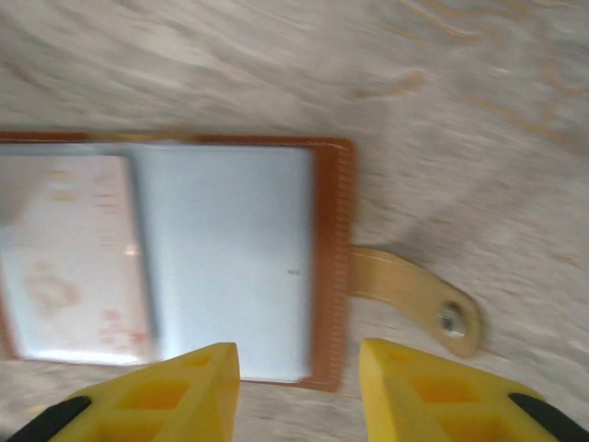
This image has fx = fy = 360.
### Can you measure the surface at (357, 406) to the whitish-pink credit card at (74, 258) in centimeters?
13.8 centimeters

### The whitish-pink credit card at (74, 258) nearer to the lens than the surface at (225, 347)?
No

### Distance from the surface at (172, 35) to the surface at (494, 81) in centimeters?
11.0 centimeters

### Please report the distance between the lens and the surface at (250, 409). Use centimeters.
17.0 centimeters

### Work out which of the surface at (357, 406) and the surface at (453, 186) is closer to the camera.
The surface at (453, 186)

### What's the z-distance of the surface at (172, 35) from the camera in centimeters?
12.4 centimeters

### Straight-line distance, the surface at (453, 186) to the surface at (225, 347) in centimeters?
9.6 centimeters

